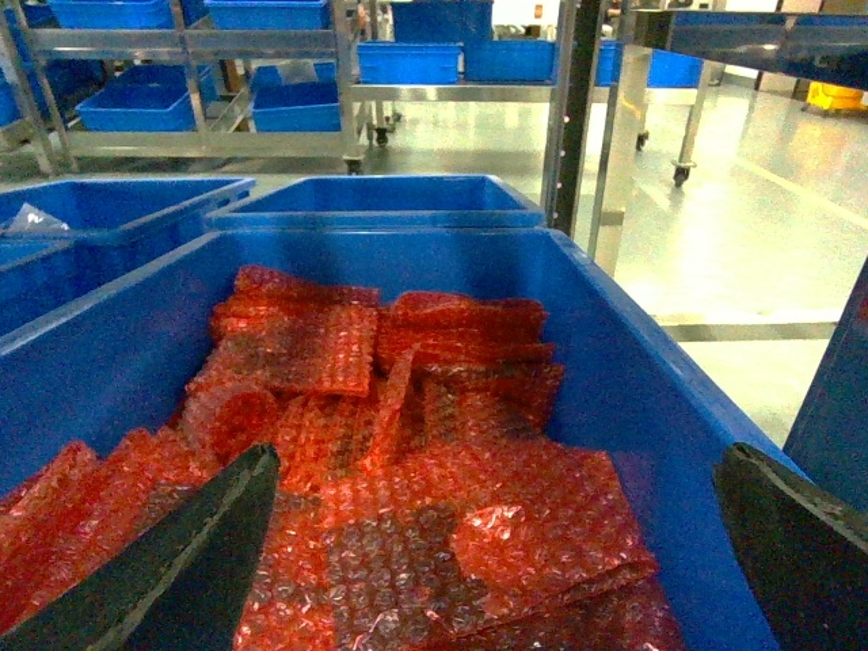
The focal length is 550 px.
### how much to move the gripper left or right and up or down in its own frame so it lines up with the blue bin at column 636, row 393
Right 0.090 m, down 0.100 m.

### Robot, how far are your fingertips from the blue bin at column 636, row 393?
Approx. 0.207 m.

